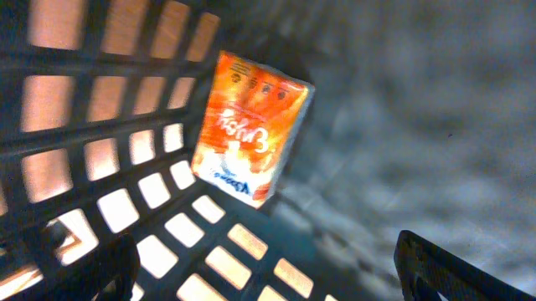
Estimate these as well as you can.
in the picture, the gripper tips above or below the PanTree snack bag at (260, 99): below
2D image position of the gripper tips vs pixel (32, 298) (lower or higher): higher
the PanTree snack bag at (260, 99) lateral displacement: left by 3 mm
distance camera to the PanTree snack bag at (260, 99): 133 mm
